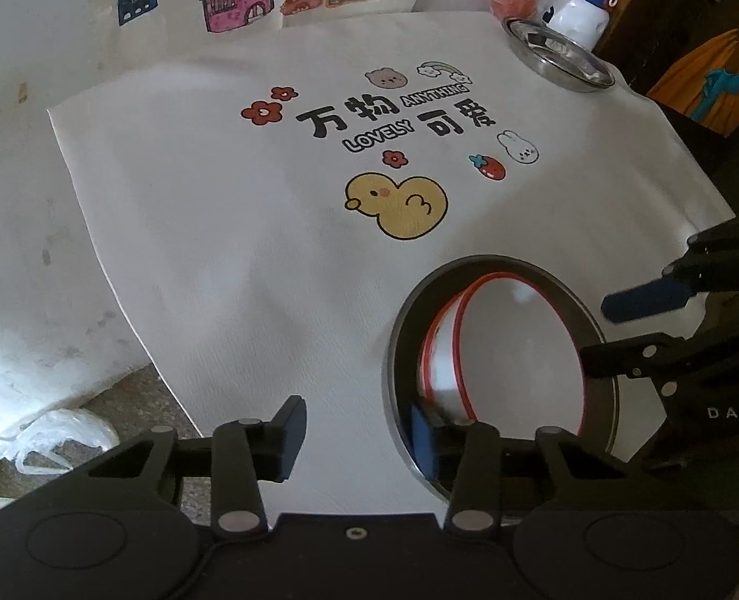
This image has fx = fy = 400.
Between the spot at pixel (x=132, y=311) and the spot at pixel (x=294, y=109), what's the distance? (Unit: metres) No need to be exact. 0.20
Check whether the spot at pixel (x=407, y=378) lies at a greater depth than the spot at pixel (x=94, y=298). Nope
Straight-line distance, the spot at pixel (x=593, y=8) to the spot at pixel (x=208, y=300)? (Unit: metres) No need to be exact. 0.65
